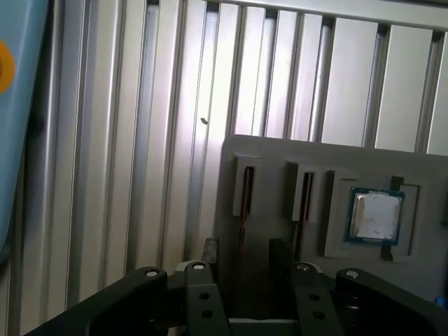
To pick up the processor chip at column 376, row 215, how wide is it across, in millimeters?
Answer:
approx. 35mm
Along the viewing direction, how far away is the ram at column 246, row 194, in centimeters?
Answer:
approx. 17cm
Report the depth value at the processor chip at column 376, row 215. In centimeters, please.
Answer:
approx. 18cm
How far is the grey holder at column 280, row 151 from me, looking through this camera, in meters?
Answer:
approx. 0.18m
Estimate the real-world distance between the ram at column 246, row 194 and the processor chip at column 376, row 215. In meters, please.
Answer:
approx. 0.09m
